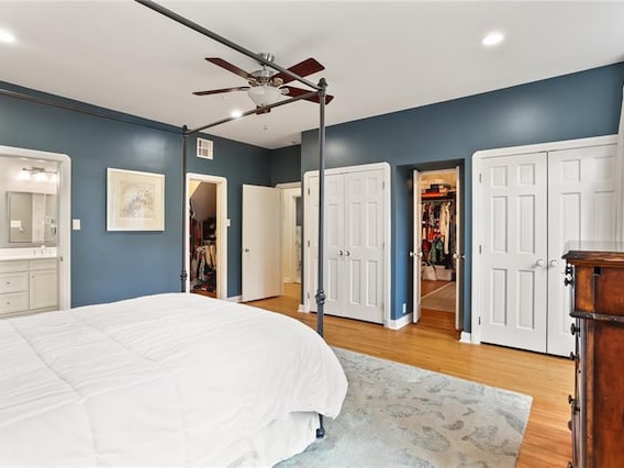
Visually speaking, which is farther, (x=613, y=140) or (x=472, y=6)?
(x=613, y=140)

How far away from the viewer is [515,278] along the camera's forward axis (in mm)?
3578

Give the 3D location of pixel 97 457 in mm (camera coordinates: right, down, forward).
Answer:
(-647, 672, 1001)

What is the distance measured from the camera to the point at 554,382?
9.21 feet

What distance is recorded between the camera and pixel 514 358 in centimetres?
333

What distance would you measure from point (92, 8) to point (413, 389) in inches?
137

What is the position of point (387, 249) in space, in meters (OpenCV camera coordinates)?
(0.95, 0.20, 4.36)

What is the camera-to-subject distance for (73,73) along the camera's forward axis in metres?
3.06

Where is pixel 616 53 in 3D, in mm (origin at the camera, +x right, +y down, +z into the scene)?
(2488, -1478, 2866)

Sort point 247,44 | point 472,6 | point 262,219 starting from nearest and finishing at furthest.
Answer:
point 472,6 < point 247,44 < point 262,219

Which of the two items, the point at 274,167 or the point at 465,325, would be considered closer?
the point at 465,325

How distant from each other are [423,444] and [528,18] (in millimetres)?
2818

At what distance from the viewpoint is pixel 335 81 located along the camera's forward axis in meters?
3.34

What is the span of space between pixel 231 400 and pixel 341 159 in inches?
152

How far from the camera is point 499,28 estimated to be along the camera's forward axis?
2.47 meters

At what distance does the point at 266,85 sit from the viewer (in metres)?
2.62

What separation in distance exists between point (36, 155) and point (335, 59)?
3.20 meters

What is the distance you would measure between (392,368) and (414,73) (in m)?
2.69

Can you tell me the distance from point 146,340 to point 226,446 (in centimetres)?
58

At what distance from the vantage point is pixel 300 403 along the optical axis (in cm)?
169

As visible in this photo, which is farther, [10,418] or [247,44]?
[247,44]

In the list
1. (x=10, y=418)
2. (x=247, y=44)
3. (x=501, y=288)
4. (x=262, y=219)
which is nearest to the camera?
(x=10, y=418)

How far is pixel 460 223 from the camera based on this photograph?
4069 mm
